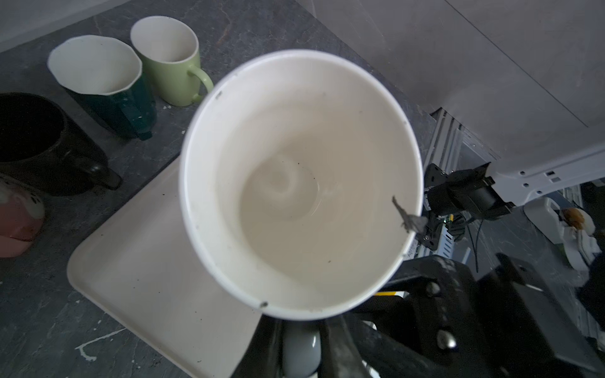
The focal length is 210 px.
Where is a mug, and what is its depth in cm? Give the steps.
Position in the image: (95, 65)
Edge pixels: (85, 109), (138, 57)
Size in the image = sqrt((138 - 85)^2 + (109 - 57)^2) = 74 px
Real size ≈ 8.6 cm
Distance from the camera = focal length * real size / size in the image = 210 * 8.6 / 74 = 24.4 cm
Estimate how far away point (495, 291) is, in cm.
10.5
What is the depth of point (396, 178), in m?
0.08
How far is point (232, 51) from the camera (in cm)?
46.1
